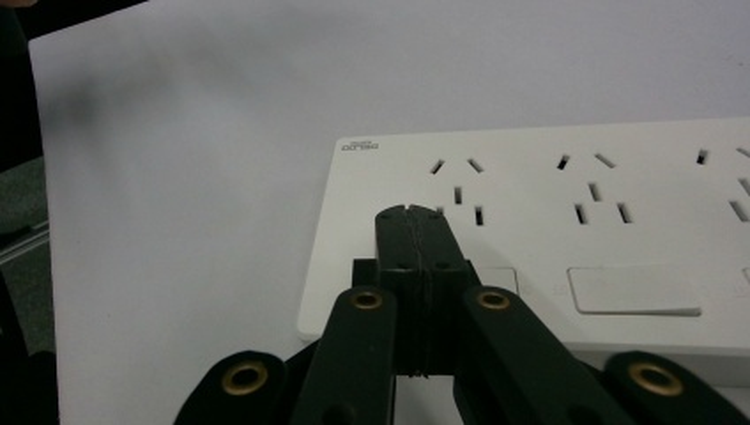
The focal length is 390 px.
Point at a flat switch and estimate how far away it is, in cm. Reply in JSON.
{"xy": [630, 289], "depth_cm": 10.3}
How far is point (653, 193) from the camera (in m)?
0.121
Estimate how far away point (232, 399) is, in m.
0.052
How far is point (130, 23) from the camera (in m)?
0.334
